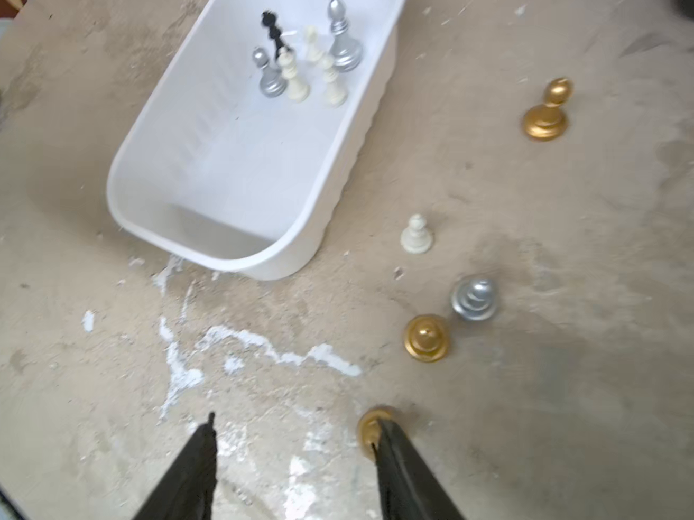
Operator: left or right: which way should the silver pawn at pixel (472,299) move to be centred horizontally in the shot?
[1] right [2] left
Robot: [2]
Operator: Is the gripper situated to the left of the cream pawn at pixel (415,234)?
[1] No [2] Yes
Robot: [2]
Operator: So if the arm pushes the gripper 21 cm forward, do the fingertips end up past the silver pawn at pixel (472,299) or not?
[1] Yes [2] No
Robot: [1]
